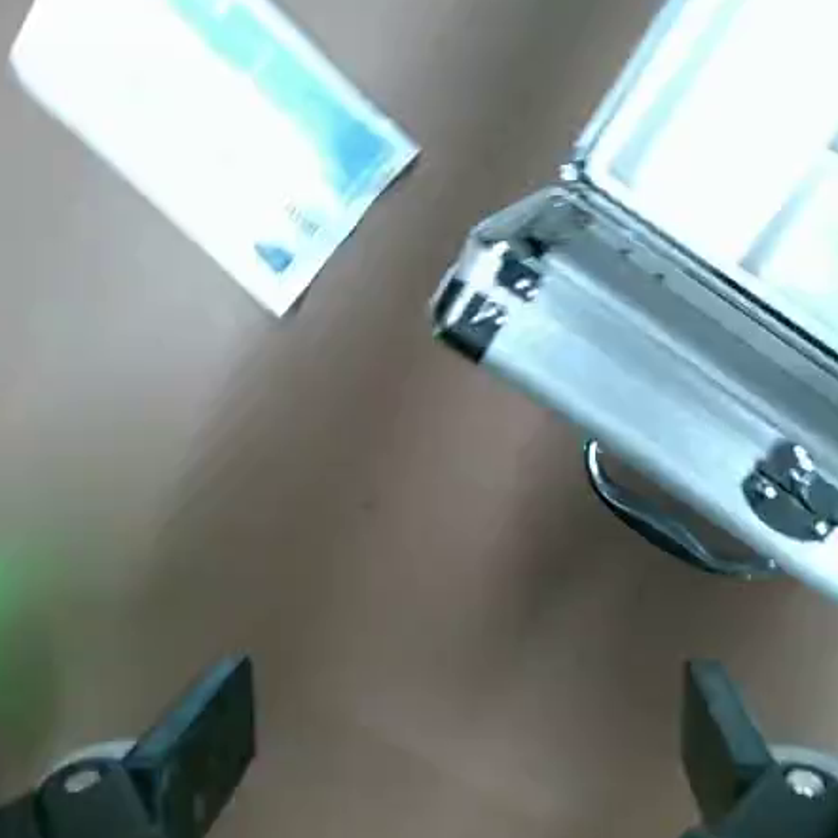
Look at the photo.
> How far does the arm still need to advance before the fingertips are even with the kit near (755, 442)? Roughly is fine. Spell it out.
seventy millimetres
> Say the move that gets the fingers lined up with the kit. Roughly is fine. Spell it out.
eighty millimetres right, then forty millimetres up
